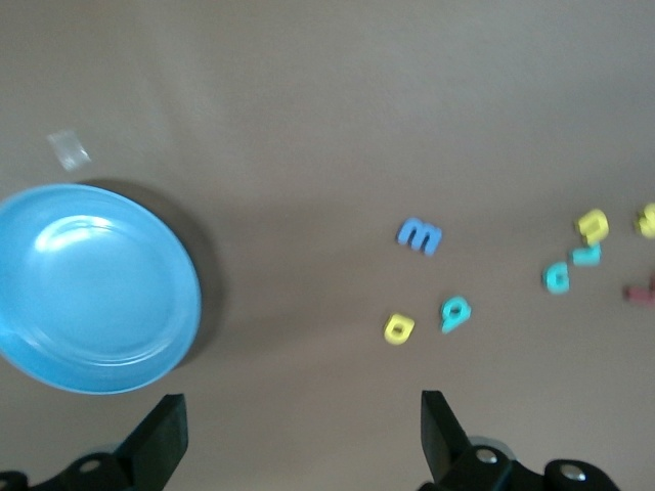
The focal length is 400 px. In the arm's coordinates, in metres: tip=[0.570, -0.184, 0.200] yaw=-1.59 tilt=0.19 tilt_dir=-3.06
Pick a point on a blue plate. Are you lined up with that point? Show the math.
Blue plate: pixel (92, 286)
Spot straight below the gripper: (315, 254)
Gap right in the image: about -0.208 m
Gap up in the image: about -0.025 m
Image right, in the arm's axes = (cos(yaw), sin(yaw)) = (cos(-1.59), sin(-1.59)) = (-0.019, -1.000)
Image up, in the arm's axes = (-sin(yaw), cos(yaw)) = (1.000, -0.019)
Move = gap right * image right + gap up * image up = -0.208 * (-0.019, -1.000) + (-0.025) * (1.000, -0.019) = (-0.021, 0.208) m
New position = tip + move = (0.570, -0.184) + (-0.021, 0.208) = (0.549, 0.024) m
Distance to move = sqrt((-0.021)^2 + 0.208^2) = 0.209 m
Lined up (within 0.02 m)? 0.209 >= 0.02, so no
